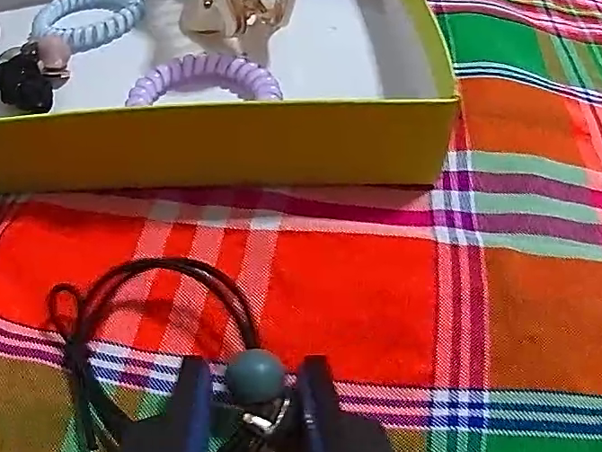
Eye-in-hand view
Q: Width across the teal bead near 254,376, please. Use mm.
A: The teal bead near 254,376: about 13 mm.
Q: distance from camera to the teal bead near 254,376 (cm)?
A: Estimated at 11.6 cm.
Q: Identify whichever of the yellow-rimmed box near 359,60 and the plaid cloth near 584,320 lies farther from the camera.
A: Looks like the yellow-rimmed box.
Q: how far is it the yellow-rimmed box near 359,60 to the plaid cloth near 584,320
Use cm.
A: About 12.9 cm.
